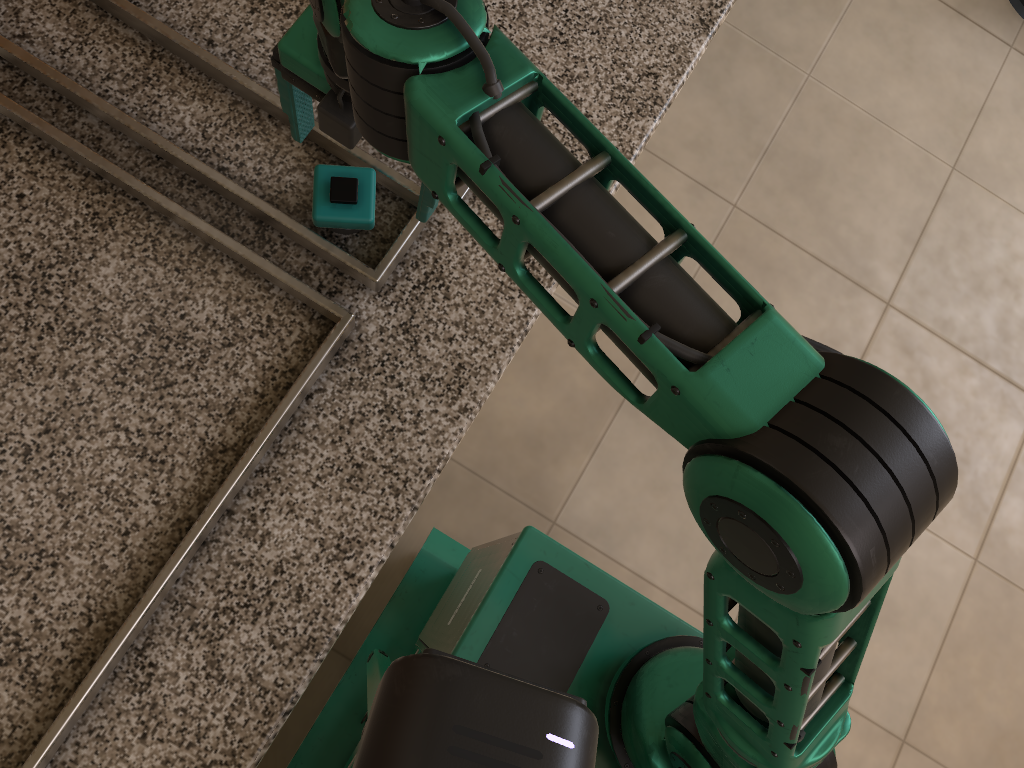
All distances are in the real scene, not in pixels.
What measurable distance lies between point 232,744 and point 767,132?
1869mm

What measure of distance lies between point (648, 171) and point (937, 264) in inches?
30.62

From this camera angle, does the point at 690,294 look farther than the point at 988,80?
No

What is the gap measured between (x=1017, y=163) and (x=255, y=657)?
7.498 feet

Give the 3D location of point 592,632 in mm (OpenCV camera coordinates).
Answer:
(94, 290, 957)

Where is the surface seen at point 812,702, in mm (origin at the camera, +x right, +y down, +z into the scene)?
(213, 226, 580)

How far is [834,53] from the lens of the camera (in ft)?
7.099

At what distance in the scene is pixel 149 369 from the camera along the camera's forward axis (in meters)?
0.821

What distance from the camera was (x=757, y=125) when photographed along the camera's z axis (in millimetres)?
2074

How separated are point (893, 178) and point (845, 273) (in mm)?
313

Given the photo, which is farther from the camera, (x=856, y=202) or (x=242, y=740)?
(x=856, y=202)

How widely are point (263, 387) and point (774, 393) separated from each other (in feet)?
1.907

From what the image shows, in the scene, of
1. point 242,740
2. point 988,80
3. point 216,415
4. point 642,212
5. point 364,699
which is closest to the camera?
point 242,740

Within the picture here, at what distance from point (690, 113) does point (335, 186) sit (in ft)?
4.728

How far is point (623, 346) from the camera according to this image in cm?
43.5

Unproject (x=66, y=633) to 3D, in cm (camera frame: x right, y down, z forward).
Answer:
(-41.1, 23.0, 75.6)

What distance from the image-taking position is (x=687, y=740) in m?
0.735

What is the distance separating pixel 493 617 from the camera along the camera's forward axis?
0.943 meters

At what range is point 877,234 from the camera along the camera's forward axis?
81.13 inches

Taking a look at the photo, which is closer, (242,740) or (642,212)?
(242,740)

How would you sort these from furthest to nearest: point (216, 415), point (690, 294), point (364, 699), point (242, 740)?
point (364, 699)
point (216, 415)
point (242, 740)
point (690, 294)

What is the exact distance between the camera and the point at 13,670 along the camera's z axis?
74.2cm

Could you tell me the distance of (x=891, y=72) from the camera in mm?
2181
